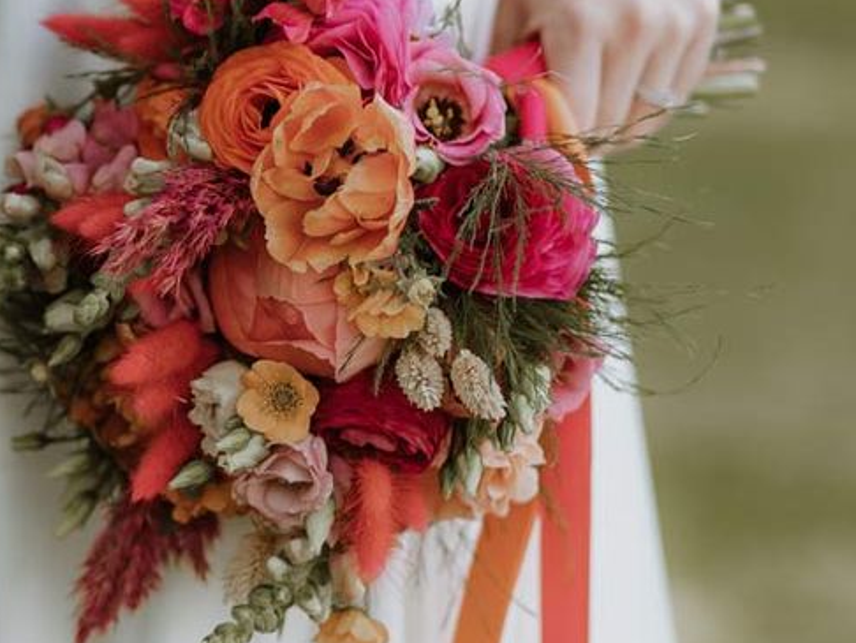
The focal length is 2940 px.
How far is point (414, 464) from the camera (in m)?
1.231
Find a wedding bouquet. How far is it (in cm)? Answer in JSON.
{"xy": [284, 275], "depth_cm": 121.3}
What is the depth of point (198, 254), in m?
1.209
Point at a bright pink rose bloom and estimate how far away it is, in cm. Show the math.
Location: (508, 238)
Endpoints: (414, 210), (594, 240)
Size in pixels = sqrt((594 - 414)^2 + (240 - 210)^2) = 182 px
Actual size: about 7.4 cm
Distance from the camera = focal length * actual size / size in pixels = 2940 * 7.4 / 182 = 119.5 cm
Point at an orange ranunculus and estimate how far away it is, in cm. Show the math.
Location: (335, 178)
Endpoints: (314, 270), (354, 85)
Size in pixels = sqrt((354 - 314)^2 + (270 - 85)^2) = 189 px
Actual size: about 7.6 cm
Distance from the camera = focal length * actual size / size in pixels = 2940 * 7.6 / 189 = 118.2 cm
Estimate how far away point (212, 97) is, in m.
1.218
